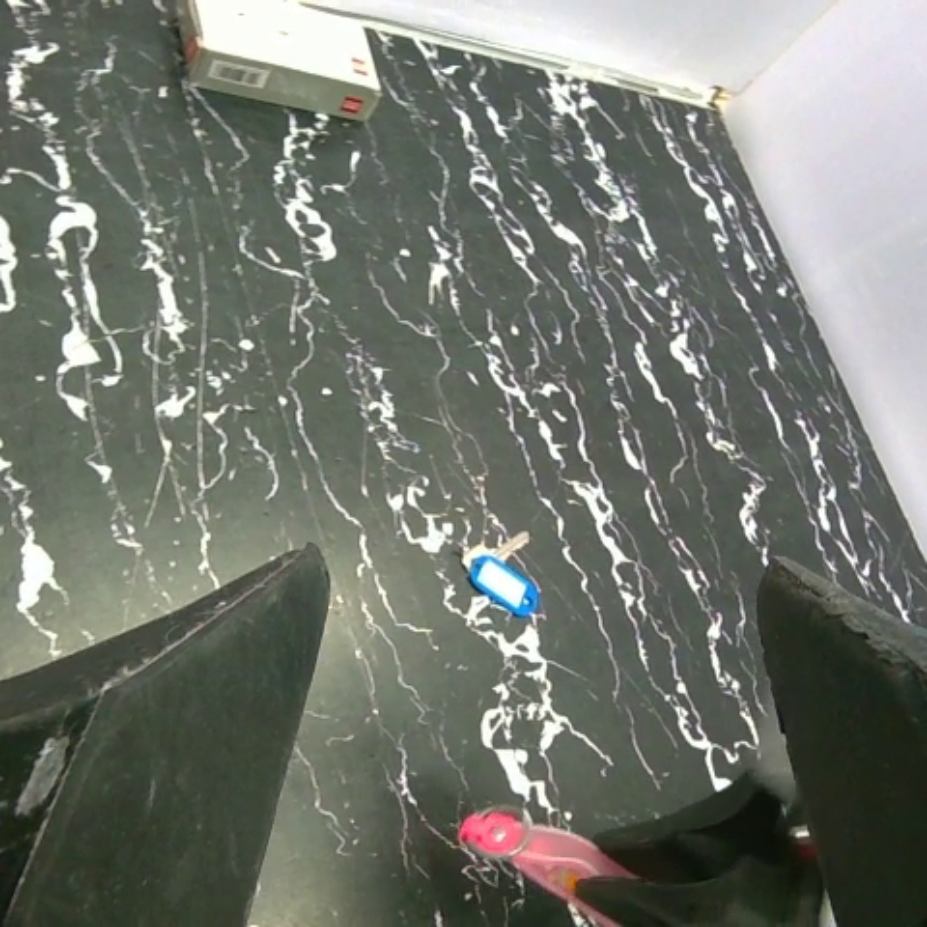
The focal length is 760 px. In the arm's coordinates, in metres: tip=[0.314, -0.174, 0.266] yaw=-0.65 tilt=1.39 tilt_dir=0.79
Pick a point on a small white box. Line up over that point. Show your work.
Small white box: at (286, 53)
Spot straight below the gripper: (202, 724)
Offset right in the picture ≈ -0.040 m, ignoring height (the point only appears right of the landing spot because of the viewpoint)
Offset up in the picture ≈ 0.384 m
Picture right, in the arm's axes = (cos(yaw), sin(yaw)) = (cos(-0.65), sin(-0.65)) = (0.796, -0.605)
Picture up, in the arm's axes = (-sin(yaw), cos(yaw)) = (0.605, 0.796)
Move = offset right × picture right + offset up × picture up = -0.040 × (0.796, -0.605) + 0.384 × (0.605, 0.796) = (0.200, 0.330) m
Goal = tip + move = (0.314, -0.174) + (0.200, 0.330) = (0.514, 0.156) m
Distance to move = √(0.200² + 0.330²) = 0.386 m
Lined up to begin with (within 0.02 m)? 0.386 ≥ 0.02, so no
